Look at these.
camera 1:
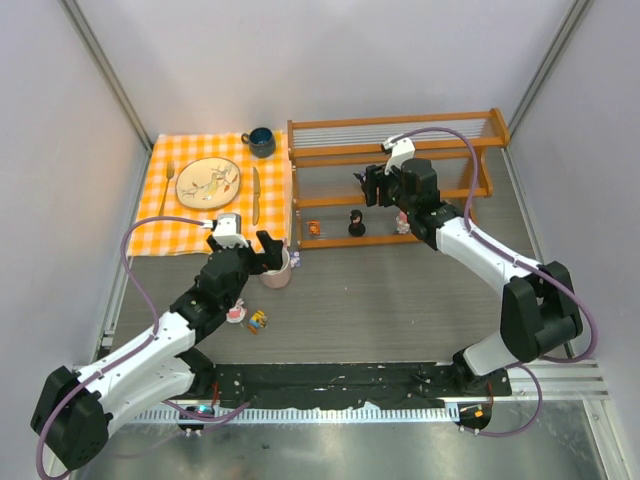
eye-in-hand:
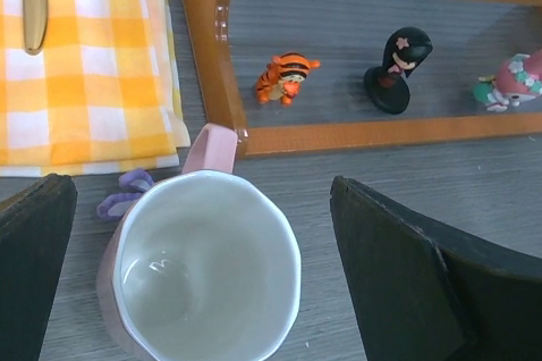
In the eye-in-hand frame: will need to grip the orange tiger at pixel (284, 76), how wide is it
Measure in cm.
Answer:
roughly 3.0 cm
